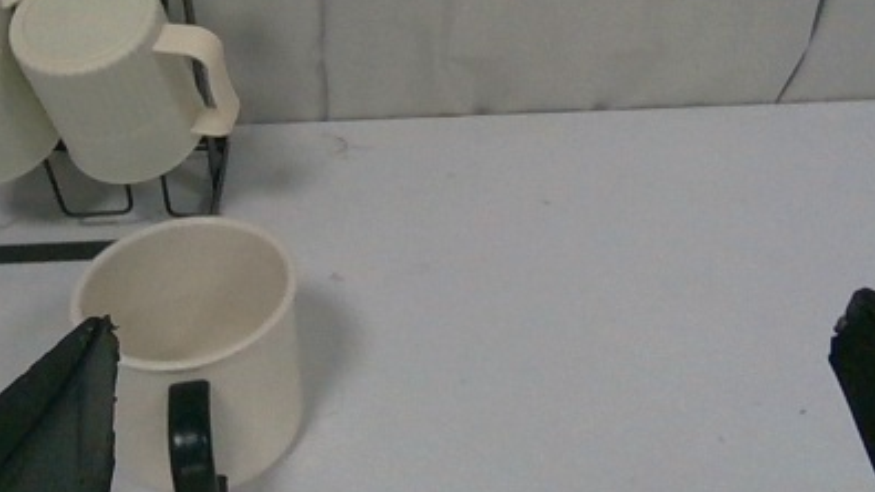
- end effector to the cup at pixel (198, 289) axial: 25.1 centimeters
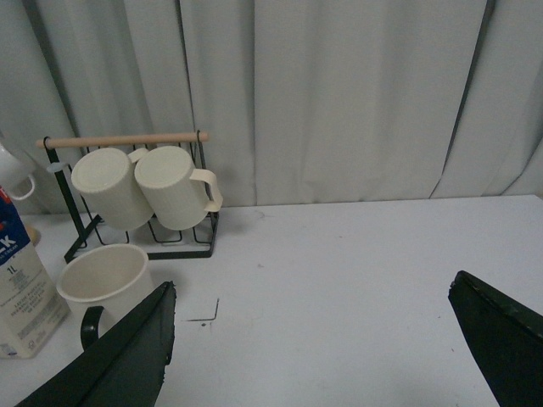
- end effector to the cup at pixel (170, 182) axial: 30.4 centimeters
